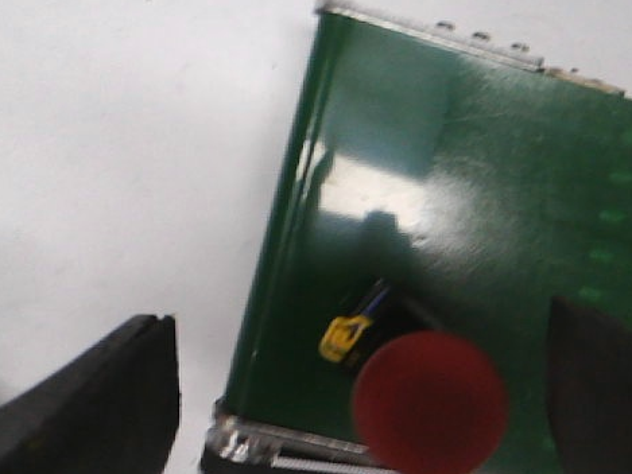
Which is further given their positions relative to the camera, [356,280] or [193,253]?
[193,253]

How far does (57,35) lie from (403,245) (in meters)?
0.174

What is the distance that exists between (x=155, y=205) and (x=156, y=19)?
8.0cm

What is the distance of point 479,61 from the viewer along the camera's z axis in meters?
0.227

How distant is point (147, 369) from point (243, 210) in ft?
0.649

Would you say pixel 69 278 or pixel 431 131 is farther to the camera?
pixel 69 278

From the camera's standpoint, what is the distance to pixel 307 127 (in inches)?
9.11

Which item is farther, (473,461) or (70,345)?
(70,345)

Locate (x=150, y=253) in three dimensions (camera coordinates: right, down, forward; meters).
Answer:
(-0.073, 0.007, 0.299)

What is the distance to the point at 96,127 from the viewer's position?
292 mm

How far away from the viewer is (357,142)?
0.757 ft

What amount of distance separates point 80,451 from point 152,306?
0.733 feet

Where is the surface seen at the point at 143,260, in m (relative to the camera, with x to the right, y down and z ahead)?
(-0.075, 0.010, 0.299)

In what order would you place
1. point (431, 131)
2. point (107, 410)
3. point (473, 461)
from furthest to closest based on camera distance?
1. point (431, 131)
2. point (473, 461)
3. point (107, 410)

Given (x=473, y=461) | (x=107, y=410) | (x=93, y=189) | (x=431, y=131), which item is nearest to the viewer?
(x=107, y=410)

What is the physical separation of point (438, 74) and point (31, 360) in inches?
8.36

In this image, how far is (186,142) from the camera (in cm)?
29.4

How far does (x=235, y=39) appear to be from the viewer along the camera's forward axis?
291 millimetres

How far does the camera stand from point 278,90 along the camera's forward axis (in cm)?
29.3

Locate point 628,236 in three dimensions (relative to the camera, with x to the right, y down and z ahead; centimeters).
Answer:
(11.4, 0.0, 23.7)

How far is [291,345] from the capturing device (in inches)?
9.38

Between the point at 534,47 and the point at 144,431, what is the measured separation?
0.256 m

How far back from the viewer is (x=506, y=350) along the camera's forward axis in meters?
0.240
